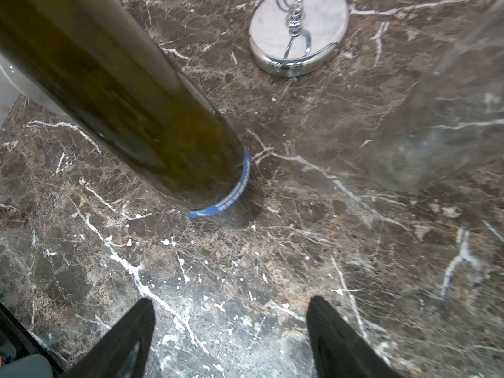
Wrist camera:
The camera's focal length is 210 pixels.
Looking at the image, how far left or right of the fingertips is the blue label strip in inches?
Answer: 0.2 in left
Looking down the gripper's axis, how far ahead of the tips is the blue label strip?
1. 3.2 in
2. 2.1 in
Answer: 1
